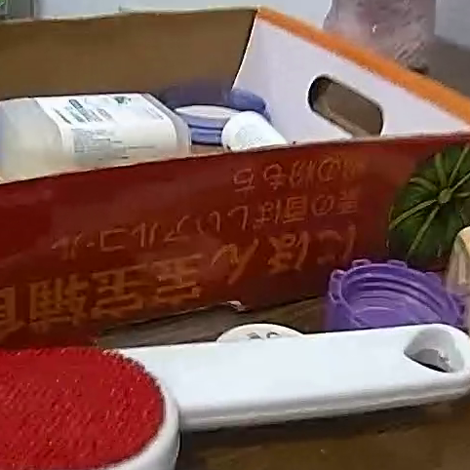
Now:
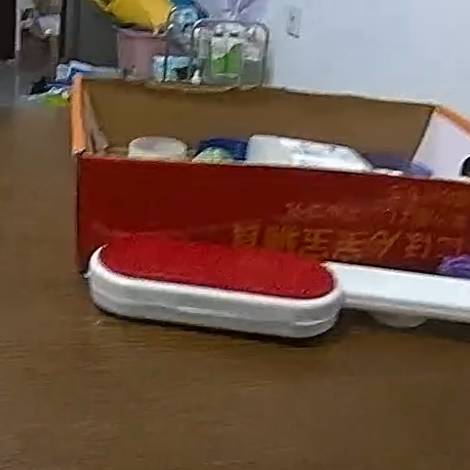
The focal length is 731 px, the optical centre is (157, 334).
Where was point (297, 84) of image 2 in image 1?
[64, 8]
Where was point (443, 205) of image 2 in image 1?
[321, 184]
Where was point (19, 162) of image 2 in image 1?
out of view
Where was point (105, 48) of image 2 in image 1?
out of view
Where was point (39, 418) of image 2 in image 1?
out of view
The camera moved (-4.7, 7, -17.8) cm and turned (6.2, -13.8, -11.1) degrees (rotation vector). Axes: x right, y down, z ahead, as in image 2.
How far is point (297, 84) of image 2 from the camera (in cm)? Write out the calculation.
Same point in image 1: (64, 8)
Lens distortion: too large to triangulate
Depth: about 198.5 cm
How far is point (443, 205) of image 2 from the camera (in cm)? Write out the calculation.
Same point in image 1: (321, 184)
Lens distortion: too large to triangulate
Depth: about 41.7 cm
